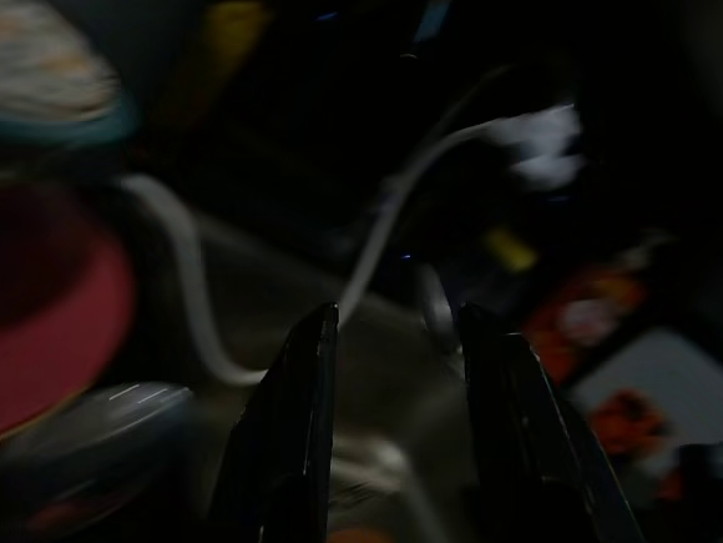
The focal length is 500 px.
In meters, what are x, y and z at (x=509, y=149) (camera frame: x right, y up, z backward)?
(0.128, 0.106, -0.427)

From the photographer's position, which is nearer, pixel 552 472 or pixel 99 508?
pixel 552 472

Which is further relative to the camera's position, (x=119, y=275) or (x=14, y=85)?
(x=119, y=275)

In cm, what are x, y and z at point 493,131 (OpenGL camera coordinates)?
(11.3, 12.0, -42.4)

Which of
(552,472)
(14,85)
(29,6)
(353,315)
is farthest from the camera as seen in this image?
(353,315)

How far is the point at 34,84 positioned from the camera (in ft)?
0.551

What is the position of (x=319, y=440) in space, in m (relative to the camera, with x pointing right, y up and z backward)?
(-0.006, -0.025, -0.074)

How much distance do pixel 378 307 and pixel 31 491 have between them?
47.1 centimetres

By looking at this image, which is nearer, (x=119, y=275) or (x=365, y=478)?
(x=119, y=275)

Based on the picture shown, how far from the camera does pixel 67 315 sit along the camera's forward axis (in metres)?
0.202

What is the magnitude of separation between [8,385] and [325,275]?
0.403 meters

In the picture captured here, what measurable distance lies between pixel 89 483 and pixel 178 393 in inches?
1.84

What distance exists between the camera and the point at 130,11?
0.253 m

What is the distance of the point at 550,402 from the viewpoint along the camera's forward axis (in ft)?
0.246

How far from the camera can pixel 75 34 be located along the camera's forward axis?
24.4cm

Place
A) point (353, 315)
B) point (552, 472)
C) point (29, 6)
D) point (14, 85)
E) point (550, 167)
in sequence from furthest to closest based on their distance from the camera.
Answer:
point (353, 315) → point (550, 167) → point (29, 6) → point (14, 85) → point (552, 472)

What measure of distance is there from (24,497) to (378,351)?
1.648 feet

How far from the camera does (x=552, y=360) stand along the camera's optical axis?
738 millimetres

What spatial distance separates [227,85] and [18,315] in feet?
1.018

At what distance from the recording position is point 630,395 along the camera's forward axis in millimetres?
676

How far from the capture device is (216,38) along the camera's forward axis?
0.416m

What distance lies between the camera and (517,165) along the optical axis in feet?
1.423

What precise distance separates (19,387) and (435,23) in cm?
29.3
